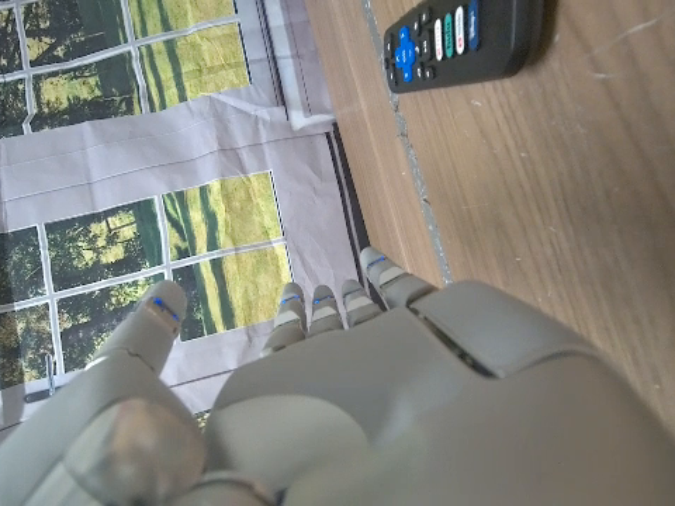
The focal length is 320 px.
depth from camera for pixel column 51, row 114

Roughly 19.9 inches from the viewpoint.

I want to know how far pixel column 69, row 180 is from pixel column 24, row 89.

7.4 inches

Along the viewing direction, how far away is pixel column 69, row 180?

Close to 19.3 inches.

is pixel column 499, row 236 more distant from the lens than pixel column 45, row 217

No

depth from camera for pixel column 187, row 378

Pixel column 187, row 378 sits about 17.8 inches away.

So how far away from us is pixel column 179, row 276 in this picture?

Somewhere near 18.8 inches.

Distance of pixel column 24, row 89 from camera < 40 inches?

Yes

